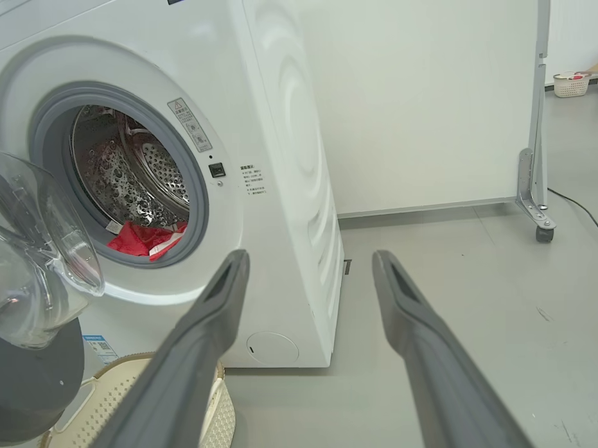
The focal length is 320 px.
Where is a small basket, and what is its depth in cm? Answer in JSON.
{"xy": [568, 88], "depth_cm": 186.1}
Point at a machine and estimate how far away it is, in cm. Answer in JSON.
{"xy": [142, 94], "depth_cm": 40.9}
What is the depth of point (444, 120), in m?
0.859
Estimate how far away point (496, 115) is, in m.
0.829
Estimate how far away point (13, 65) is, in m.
0.413
